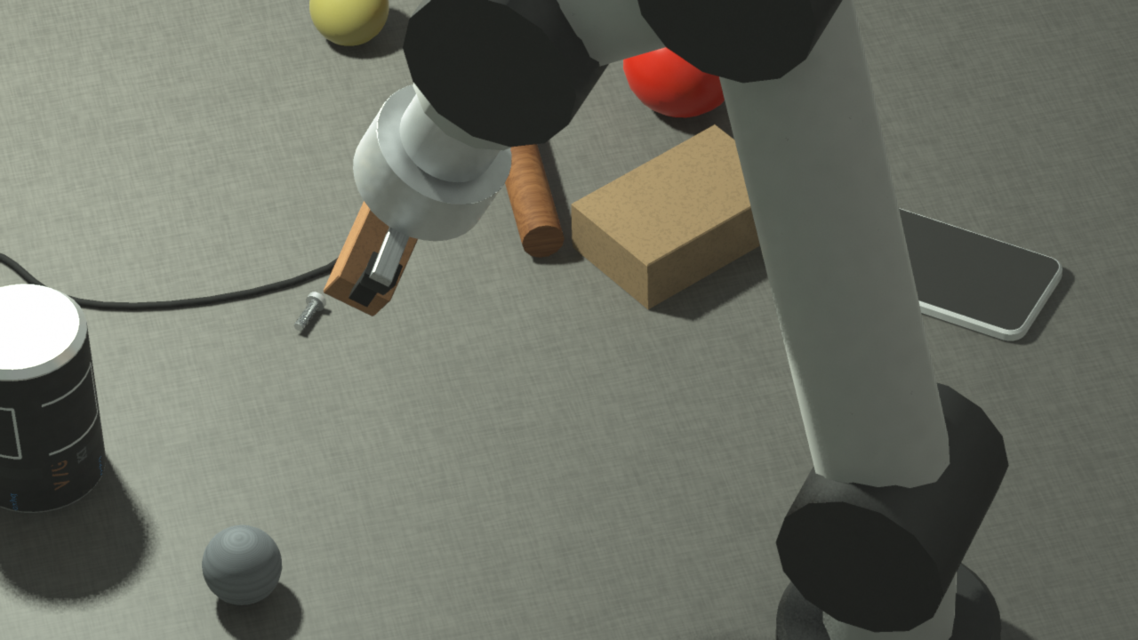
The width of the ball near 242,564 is 0.04 meters.
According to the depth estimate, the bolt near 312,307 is 2.45 meters from the camera.
